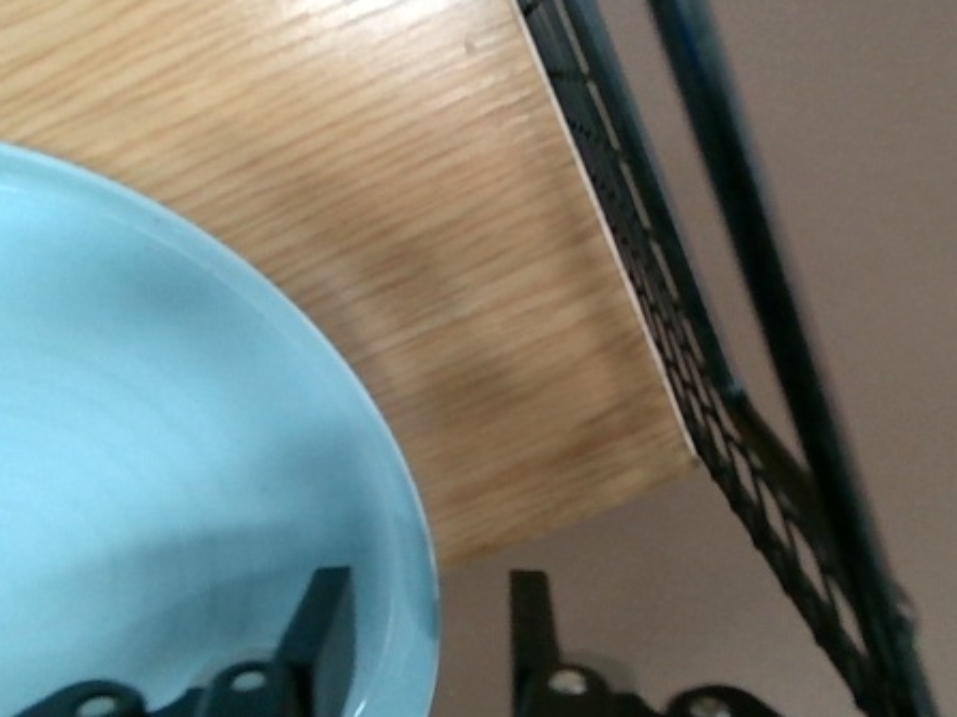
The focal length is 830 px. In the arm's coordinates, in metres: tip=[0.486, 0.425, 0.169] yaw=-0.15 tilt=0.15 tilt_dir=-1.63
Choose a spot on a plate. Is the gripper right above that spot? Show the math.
Plate: pixel (88, 452)
Going straight down, the gripper lands at: (437, 621)
Gap right in the picture ≈ -0.071 m
Gap up in the picture ≈ 0.032 m
Picture right, in the arm's axes = (cos(yaw), sin(yaw)) = (cos(-0.15), sin(-0.15)) = (0.989, -0.149)
Picture up, in the arm's axes = (-sin(yaw), cos(yaw)) = (0.149, 0.989)
Move = gap right · picture right + gap up · picture up = -0.071 · (0.989, -0.149) + 0.032 · (0.149, 0.989) = (-0.065, 0.042) m
Goal = tip + move = (0.486, 0.425) + (-0.065, 0.042) = (0.421, 0.467) m
Distance to move = √((-0.065)² + 0.042²) = 0.077 m
Lined up (within 0.02 m)? 0.077 ≥ 0.02, so no
